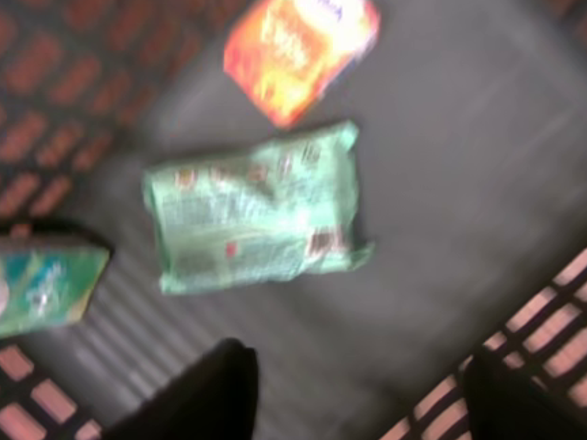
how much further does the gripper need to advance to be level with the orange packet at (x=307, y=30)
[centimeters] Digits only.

17.9

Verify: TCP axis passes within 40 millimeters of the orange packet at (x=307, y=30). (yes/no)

No.

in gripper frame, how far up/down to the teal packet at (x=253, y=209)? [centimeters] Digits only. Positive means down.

3.5

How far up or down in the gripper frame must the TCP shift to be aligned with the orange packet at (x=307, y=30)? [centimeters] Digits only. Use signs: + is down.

-5.5

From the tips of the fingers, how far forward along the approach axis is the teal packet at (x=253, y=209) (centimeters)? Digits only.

14.8

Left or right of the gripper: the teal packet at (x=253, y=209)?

left

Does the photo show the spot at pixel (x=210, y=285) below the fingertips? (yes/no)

No.

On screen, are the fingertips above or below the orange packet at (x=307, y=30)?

Below.

